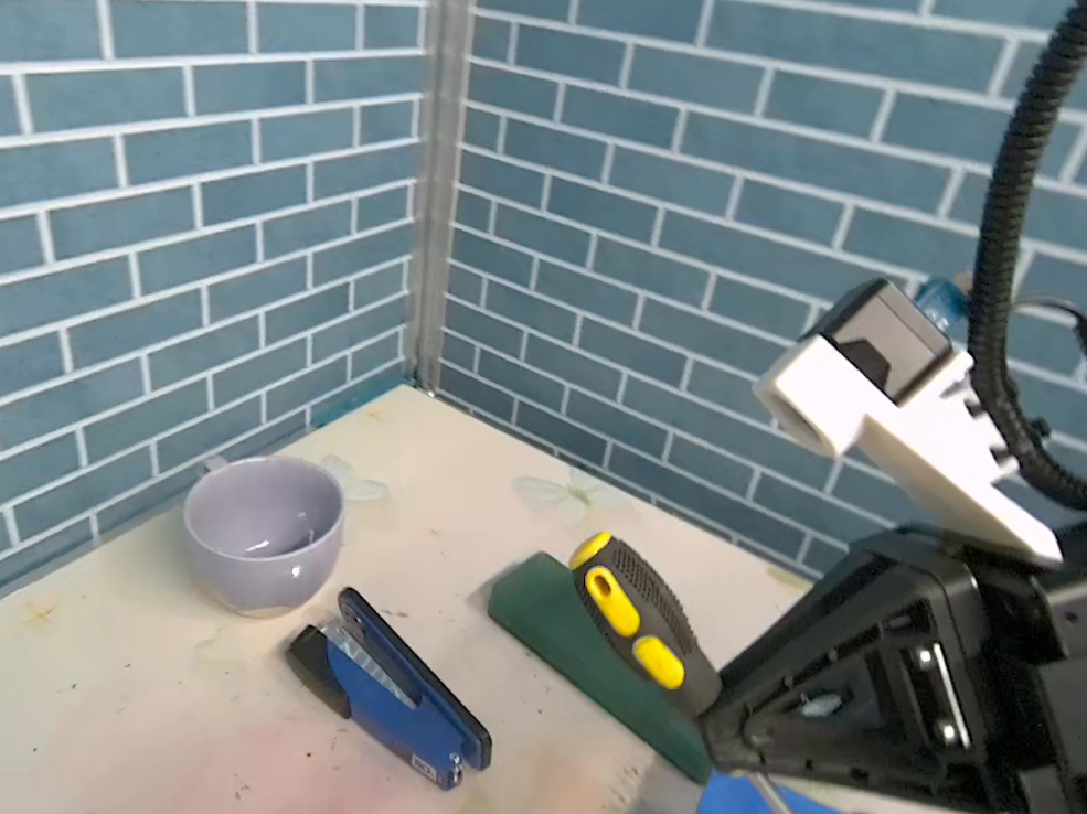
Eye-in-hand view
[request] Suppose the blue stapler at <350, 657> moved straight down the image without any sideways drift. Would it end up in the left half of the frame?
[reply] Yes
[request] Ignoring the half of the frame that the cup at <262, 506> is missing from, which half remains to look at, right or left?
[reply] Left
[request] For someone facing the lens head-on, which arm, left or right, would have to reach across their body to touch the cup at <262, 506>?
[reply] Left
